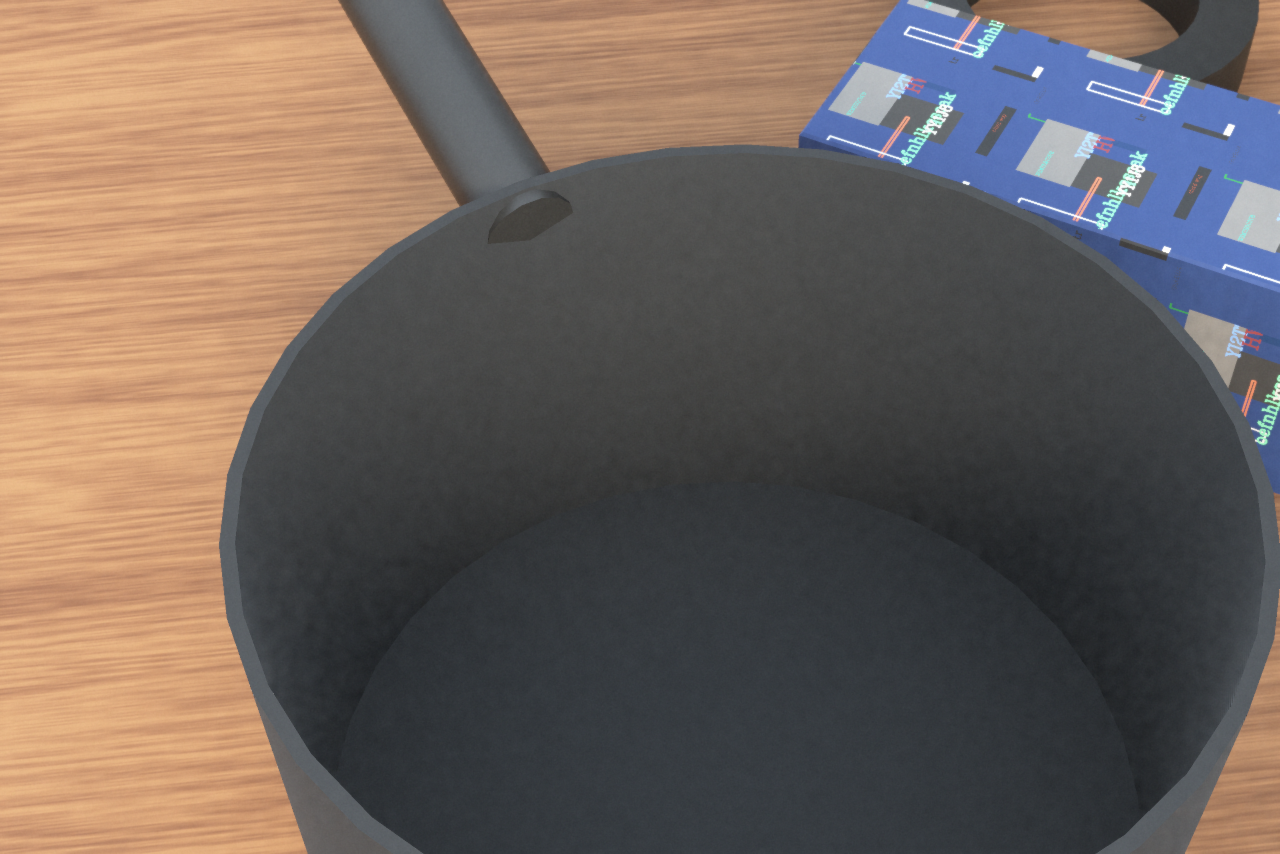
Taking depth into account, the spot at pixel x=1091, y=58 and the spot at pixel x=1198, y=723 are 21 cm apart.
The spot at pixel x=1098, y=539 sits 45 cm from the camera.
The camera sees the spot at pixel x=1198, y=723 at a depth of 40 cm.
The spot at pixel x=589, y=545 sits 50 cm from the camera.
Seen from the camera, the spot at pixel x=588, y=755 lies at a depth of 46 cm.
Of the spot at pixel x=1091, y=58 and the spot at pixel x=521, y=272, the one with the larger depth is the spot at pixel x=1091, y=58.
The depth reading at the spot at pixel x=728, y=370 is 48 cm.
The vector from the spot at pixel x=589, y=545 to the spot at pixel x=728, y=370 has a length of 6 cm.
